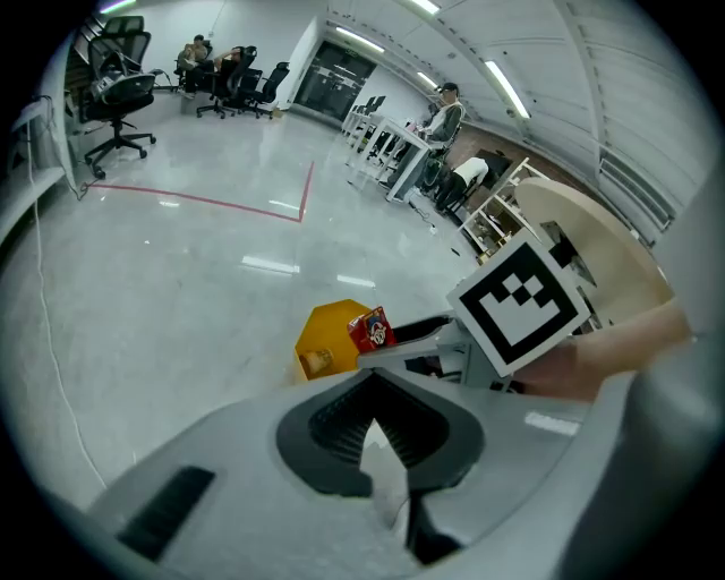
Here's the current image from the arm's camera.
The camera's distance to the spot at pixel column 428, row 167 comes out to 184.1cm.
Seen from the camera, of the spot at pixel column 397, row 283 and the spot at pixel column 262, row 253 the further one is the spot at pixel column 397, row 283.
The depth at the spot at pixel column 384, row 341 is 21.1cm.
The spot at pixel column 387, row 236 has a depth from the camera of 132.3cm.
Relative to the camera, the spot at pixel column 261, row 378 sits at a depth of 41.5cm.
